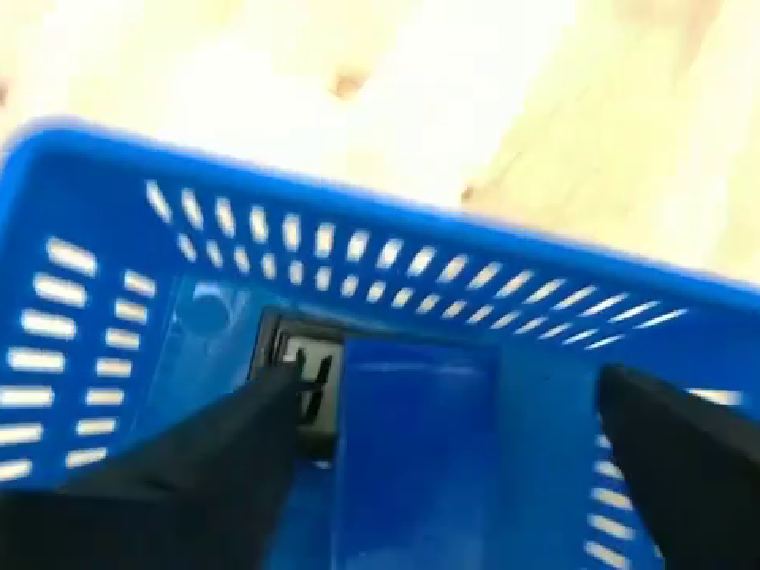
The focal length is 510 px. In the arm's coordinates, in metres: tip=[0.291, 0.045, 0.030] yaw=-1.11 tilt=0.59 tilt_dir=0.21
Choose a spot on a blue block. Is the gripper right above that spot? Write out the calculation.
Blue block: pixel (423, 459)
Spot straight below the gripper: (422, 383)
Gap right in the picture ≈ 0.001 m
Gap up in the picture ≈ -0.021 m
Picture right, in the arm's axes = (cos(yaw), sin(yaw)) = (cos(-1.11), sin(-1.11)) = (0.445, -0.896)
Picture up, in the arm's axes = (-sin(yaw), cos(yaw)) = (0.896, 0.445)
Move = gap right · picture right + gap up · picture up = 0.001 · (0.445, -0.896) + (-0.021) · (0.896, 0.445) = (-0.018, -0.010) m
Target = tip + move = (0.291, 0.045) + (-0.018, -0.010) = (0.273, 0.035) m
Distance to move = √((-0.018)² + (-0.010)²) = 0.021 m
Lined up (within 0.02 m)? 0.021 ≥ 0.02, so no
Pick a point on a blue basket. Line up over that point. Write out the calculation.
Blue basket: pixel (97, 285)
Spot straight below the gripper: (422, 383)
Gap right in the picture ≈ -0.078 m
Gap up in the picture ≈ 0.020 m
Picture right, in the arm's axes = (cos(yaw), sin(yaw)) = (cos(-1.11), sin(-1.11)) = (0.445, -0.896)
Picture up, in the arm's axes = (-sin(yaw), cos(yaw)) = (0.896, 0.445)
Move = gap right · picture right + gap up · picture up = -0.078 · (0.445, -0.896) + 0.020 · (0.896, 0.445) = (-0.017, 0.079) m
Target = tip + move = (0.291, 0.045) + (-0.017, 0.079) = (0.274, 0.124) m
Distance to move = √((-0.017)² + 0.079²) = 0.081 m
Lined up before the move (within 0.02 m)? 0.081 ≥ 0.02, so no
